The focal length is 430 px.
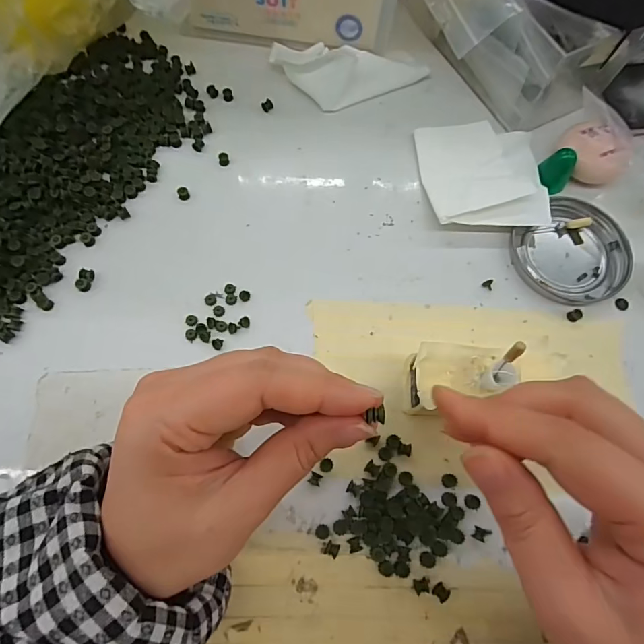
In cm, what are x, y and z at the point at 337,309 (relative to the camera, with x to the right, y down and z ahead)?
(1.0, -0.8, 27.7)

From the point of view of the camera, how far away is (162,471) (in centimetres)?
14.2

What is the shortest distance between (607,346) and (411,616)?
200 millimetres

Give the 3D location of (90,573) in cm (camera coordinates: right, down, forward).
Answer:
(-7.5, 8.1, 13.8)

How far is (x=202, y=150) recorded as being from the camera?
0.31 metres

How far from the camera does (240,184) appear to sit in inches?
12.03

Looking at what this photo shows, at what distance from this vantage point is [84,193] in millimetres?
282

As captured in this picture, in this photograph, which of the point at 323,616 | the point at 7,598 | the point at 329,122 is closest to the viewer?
the point at 7,598

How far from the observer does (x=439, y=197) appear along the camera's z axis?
0.30 meters

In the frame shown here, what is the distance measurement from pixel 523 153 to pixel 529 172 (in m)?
0.02

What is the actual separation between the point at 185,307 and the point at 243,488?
14.6cm

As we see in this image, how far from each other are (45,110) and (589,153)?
0.39 m

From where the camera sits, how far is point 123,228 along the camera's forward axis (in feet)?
0.95

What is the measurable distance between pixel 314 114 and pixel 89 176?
16.7cm

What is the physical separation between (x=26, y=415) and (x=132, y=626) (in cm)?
15.8

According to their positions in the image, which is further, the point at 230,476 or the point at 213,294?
the point at 213,294

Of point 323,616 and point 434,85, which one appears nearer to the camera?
point 323,616

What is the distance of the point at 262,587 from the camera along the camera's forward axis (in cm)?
22.2

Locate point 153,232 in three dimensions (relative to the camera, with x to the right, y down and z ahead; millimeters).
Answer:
(-114, -60, 290)

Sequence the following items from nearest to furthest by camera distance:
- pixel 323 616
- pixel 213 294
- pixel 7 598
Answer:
pixel 7 598 → pixel 323 616 → pixel 213 294

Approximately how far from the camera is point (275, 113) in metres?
0.33

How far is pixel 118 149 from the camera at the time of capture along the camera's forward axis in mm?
299
